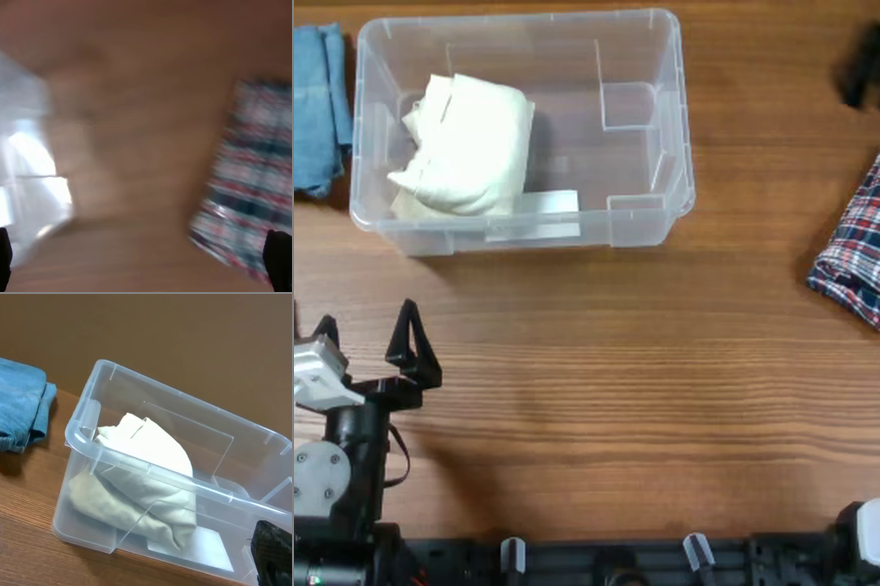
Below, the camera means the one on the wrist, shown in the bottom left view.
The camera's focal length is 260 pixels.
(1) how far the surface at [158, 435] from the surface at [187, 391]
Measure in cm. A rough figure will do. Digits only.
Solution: 24
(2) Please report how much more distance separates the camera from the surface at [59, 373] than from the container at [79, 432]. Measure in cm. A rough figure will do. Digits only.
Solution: 36
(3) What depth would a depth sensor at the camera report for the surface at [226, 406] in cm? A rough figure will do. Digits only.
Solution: 61
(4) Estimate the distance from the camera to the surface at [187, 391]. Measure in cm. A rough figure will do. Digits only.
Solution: 59
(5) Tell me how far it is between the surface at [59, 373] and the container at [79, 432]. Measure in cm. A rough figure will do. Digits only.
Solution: 41
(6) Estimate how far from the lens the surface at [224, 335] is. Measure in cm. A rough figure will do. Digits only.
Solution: 53
